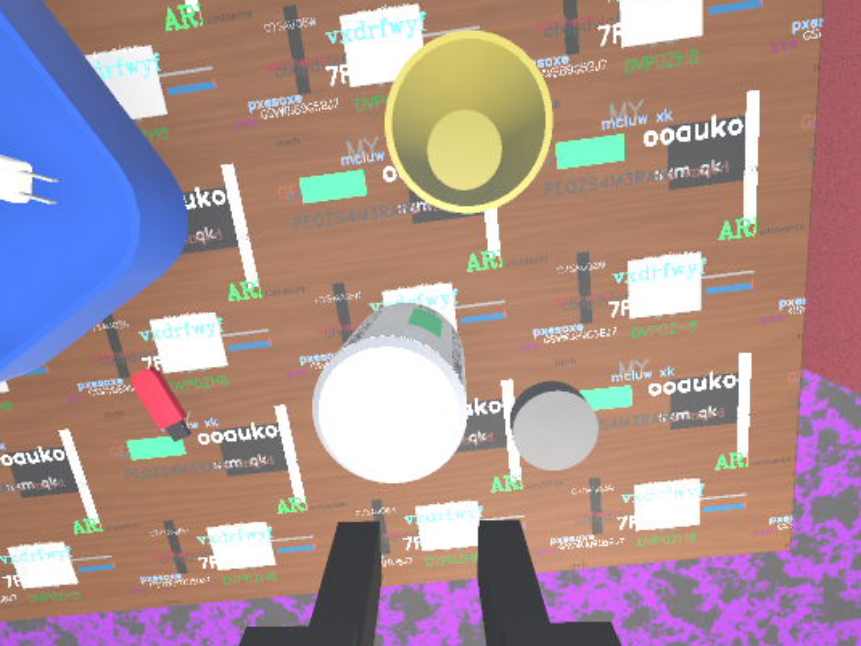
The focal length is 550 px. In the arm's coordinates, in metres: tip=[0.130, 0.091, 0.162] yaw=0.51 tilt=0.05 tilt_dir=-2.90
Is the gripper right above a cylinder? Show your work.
Cylinder: pixel (552, 426)
Where the gripper would land: (439, 412)
Gap right in the picture ≈ 0.069 m
Gap up in the picture ≈ -0.040 m
Picture right, in the arm's axes = (cos(yaw), sin(yaw)) = (cos(0.51), sin(0.51)) = (0.873, 0.488)
Picture up, in the arm's axes = (-sin(yaw), cos(yaw)) = (-0.488, 0.873)
Move = gap right × picture right + gap up × picture up = 0.069 × (0.873, 0.488) + (-0.040) × (-0.488, 0.873) = (0.080, -0.001) m
Target = tip + move = (0.130, 0.091) + (0.080, -0.001) = (0.210, 0.090) m
Distance to move = √(0.080² + (-0.001)²) = 0.080 m
Lined up (within 0.02 m)? 0.080 ≥ 0.02, so no
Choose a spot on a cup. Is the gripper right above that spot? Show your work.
Cup: pixel (469, 121)
Where the gripper would land: (439, 412)
Gap right in the picture ≈ 0.013 m
Gap up in the picture ≈ 0.140 m
Picture right, in the arm's axes = (cos(yaw), sin(yaw)) = (cos(0.51), sin(0.51)) = (0.873, 0.488)
Picture up, in the arm's axes = (-sin(yaw), cos(yaw)) = (-0.488, 0.873)
Move = gap right × picture right + gap up × picture up = 0.013 × (0.873, 0.488) + 0.140 × (-0.488, 0.873) = (-0.057, 0.129) m
Target = tip + move = (0.130, 0.091) + (-0.057, 0.129) = (0.073, 0.220) m
Distance to move = √((-0.057)² + 0.129²) = 0.141 m
Lined up (within 0.02 m)? 0.141 ≥ 0.02, so no
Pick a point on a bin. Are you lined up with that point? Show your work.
Bin: pixel (31, 244)
Where the gripper would land: (439, 412)
Gap right in the picture ≈ -0.260 m
Gap up in the picture ≈ 0.071 m
Picture right, in the arm's axes = (cos(yaw), sin(yaw)) = (cos(0.51), sin(0.51)) = (0.873, 0.488)
Picture up, in the arm's axes = (-sin(yaw), cos(yaw)) = (-0.488, 0.873)
Move = gap right × picture right + gap up × picture up = -0.260 × (0.873, 0.488) + 0.071 × (-0.488, 0.873) = (-0.262, -0.065) m
Target = tip + move = (0.130, 0.091) + (-0.262, -0.065) = (-0.132, 0.026) m
Distance to move = √((-0.262)² + (-0.065)²) = 0.270 m
Lined up (within 0.02 m)? 0.270 ≥ 0.02, so no
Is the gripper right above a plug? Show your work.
Plug: pixel (161, 403)
Where the gripper would land: (439, 412)
Gap right in the picture ≈ -0.189 m
Gap up in the picture ≈ -0.033 m
Picture right, in the arm's axes = (cos(yaw), sin(yaw)) = (cos(0.51), sin(0.51)) = (0.873, 0.488)
Picture up, in the arm's axes = (-sin(yaw), cos(yaw)) = (-0.488, 0.873)
Move = gap right × picture right + gap up × picture up = -0.189 × (0.873, 0.488) + (-0.033) × (-0.488, 0.873) = (-0.149, -0.121) m
Target = tip + move = (0.130, 0.091) + (-0.149, -0.121) = (-0.019, -0.030) m
Distance to move = √((-0.149)² + (-0.121)²) = 0.192 m
Lined up (within 0.02 m)? 0.192 ≥ 0.02, so no
